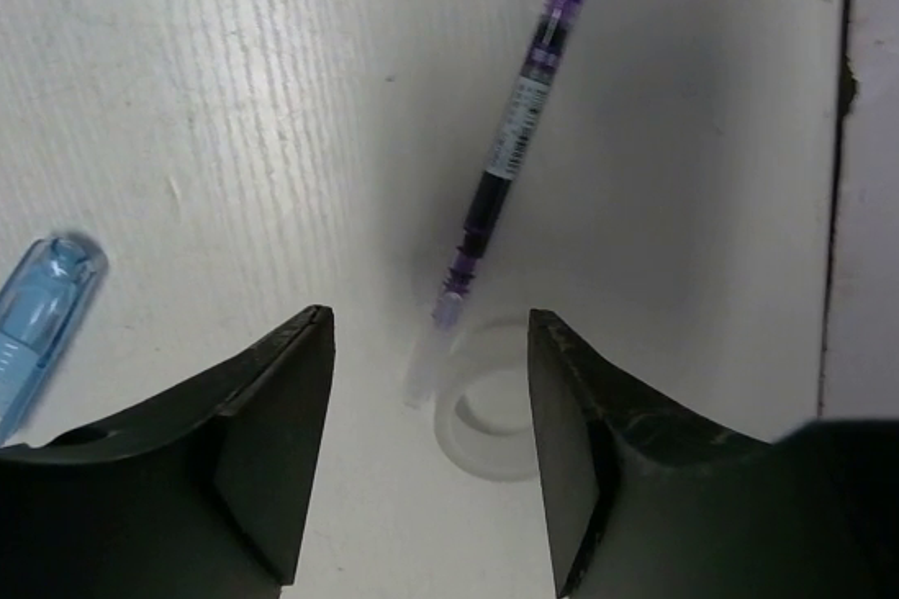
How far left/right must the TCP travel to sit in line with the translucent blue tube near (7, 360) (centimetres)? Return JSON. Use signs: + is right. -> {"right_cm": -14.0}
I'd like the distance from the camera to the translucent blue tube near (7, 360). [centimetres] Return JSON. -> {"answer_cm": 20.8}
